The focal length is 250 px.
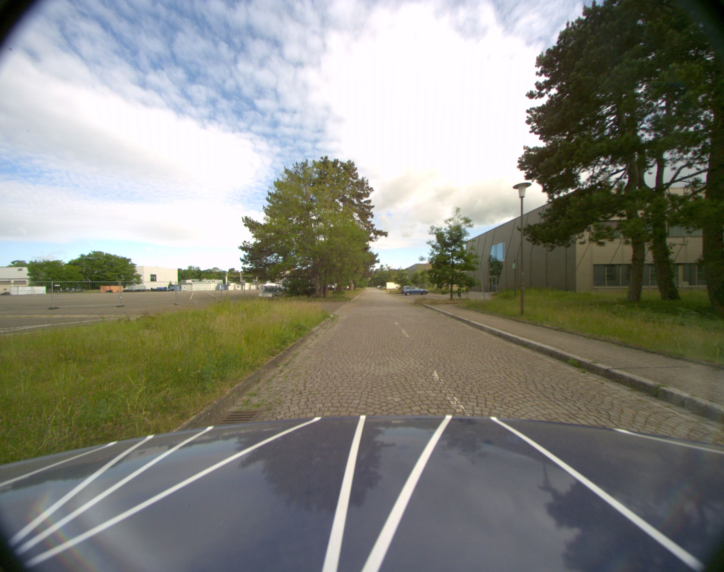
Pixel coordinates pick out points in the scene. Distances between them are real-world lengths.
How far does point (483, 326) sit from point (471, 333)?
0.88 metres

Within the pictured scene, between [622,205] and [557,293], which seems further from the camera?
[557,293]

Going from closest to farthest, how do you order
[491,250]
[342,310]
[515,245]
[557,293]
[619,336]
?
[619,336], [342,310], [557,293], [515,245], [491,250]

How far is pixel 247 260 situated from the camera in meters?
33.1

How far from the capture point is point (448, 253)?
2286cm

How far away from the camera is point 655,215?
8514mm

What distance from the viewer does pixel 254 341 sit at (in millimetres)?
6119

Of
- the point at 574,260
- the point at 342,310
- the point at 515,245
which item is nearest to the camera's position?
the point at 342,310

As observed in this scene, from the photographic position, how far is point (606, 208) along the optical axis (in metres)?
10.0

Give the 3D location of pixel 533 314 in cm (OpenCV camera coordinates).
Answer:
(679, 102, 1015)

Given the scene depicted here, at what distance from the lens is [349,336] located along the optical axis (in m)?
8.52

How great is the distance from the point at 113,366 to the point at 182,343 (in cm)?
105

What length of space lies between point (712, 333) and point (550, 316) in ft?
12.0

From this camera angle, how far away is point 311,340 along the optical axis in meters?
8.42

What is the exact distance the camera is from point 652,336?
19.7ft

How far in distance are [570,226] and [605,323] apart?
16.3 feet

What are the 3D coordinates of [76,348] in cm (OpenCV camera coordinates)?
(-545, 114, 484)

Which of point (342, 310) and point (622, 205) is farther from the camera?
point (342, 310)

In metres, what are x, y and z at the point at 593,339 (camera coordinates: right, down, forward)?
(6.07, 1.33, 6.70)

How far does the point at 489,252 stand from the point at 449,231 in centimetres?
2409

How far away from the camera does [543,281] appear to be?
1107 inches

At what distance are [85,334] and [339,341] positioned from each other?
6.75 metres

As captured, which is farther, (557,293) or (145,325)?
(557,293)
